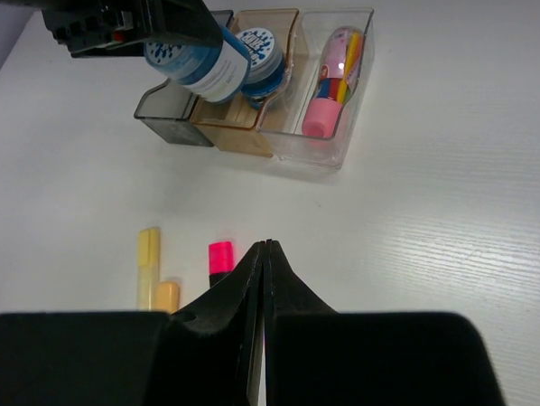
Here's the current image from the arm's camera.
The camera depth at the surface at (x=86, y=221) is 46.2 centimetres.
From the viewpoint of this photo, the surface at (x=12, y=127) is 59.7 centimetres away.
A string stretched from the surface at (x=86, y=221) to the surface at (x=516, y=241) would measure 47.6 centimetres.
The 3D distance between the surface at (x=512, y=132) and the surface at (x=531, y=374) comes to 21.0 centimetres.
